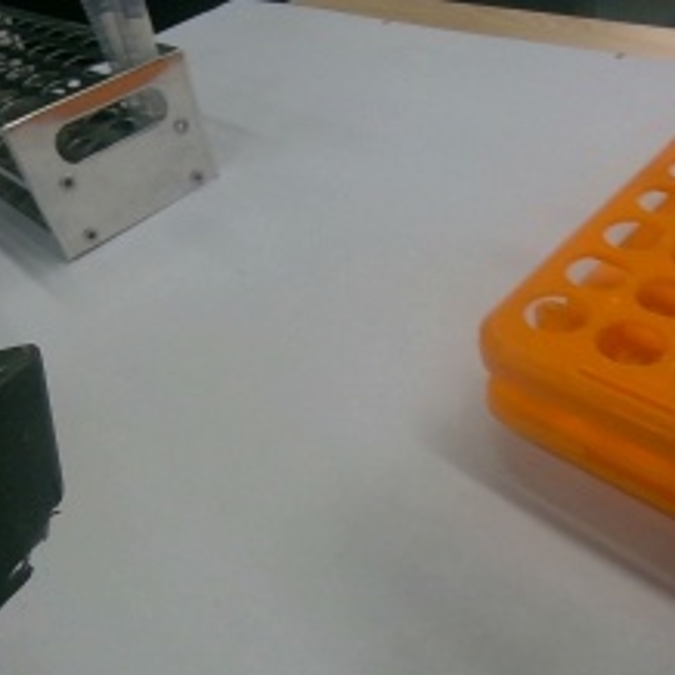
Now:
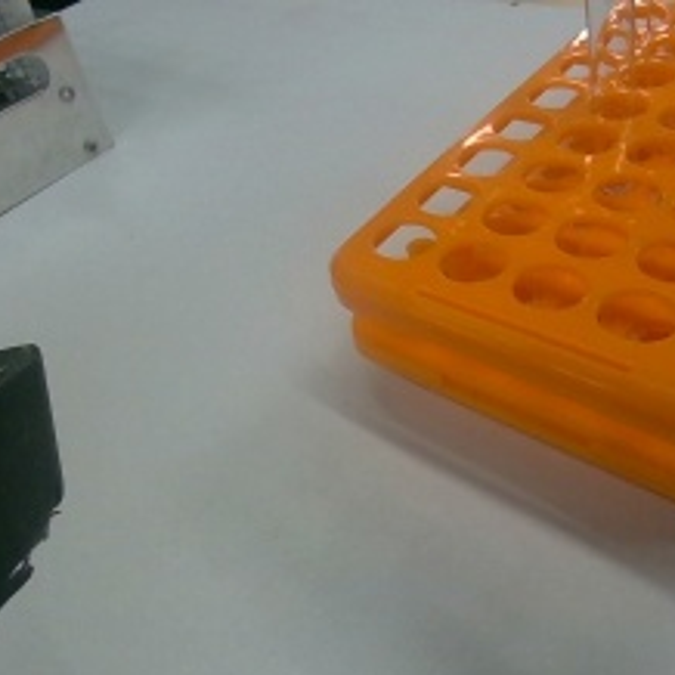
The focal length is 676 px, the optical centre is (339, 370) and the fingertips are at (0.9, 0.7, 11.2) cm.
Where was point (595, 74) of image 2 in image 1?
out of view
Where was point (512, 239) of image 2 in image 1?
[669, 321]
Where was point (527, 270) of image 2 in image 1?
out of view
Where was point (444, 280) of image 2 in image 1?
[603, 358]
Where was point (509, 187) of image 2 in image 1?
[659, 264]
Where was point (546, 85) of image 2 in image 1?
out of view
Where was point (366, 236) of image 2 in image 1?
[515, 302]
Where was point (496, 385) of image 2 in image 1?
[647, 466]
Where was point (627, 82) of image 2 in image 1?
out of view
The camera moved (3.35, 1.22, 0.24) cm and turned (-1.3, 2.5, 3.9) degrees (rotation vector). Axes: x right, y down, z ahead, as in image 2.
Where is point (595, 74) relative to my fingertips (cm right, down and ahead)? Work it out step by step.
Same point in image 1: out of view, so can't triangulate
Depth by eye ≈ 23.7 cm
Right of the camera = (x - centre x) · depth / focal length = (595 - 339) · 23.7 / 676 = 9.0 cm
Down from the camera = (y - centre y) · depth / focal length = (74 - 370) · 23.7 / 676 = -10.4 cm
Offset = (right, down, depth) - fingertips = (9.0, -10.4, 23.7) - (0.9, 0.7, 11.2) = (8.1, -11.1, 12.5) cm
Would closing now pinch that exact spot? no
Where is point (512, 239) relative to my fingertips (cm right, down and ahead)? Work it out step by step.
Same point in image 1: (669, 321)
Lens distortion: small
Corrected for the turn = (669, 321) rotated by (1.3, -2.5, -3.9) degrees = (629, 286)
Parallax in x = 629 - 512 = 117 px
Pixels from centre = 629 - 339 = 290 px
Depth = (focal length · move right - pixels from centre · move ahead) / parallax = (676 · 3.35 - 290 · 0.24) / 117 = (2264.6 - 69.6) / 117 = 2195 / 117 = 18.8 cm
Right of the camera = (x - centre x) · depth / focal length = (512 - 339) · 18.8 / 676 = 4.8 cm
Down from the camera = (y - centre y) · depth / focal length = (239 - 370) · 18.8 / 676 = -3.6 cm
Offset = (right, down, depth) - fingertips = (4.8, -3.6, 18.8) - (0.9, 0.7, 11.2) = (3.9, -4.3, 7.6) cm
Would closing now pinch that exact spot? no
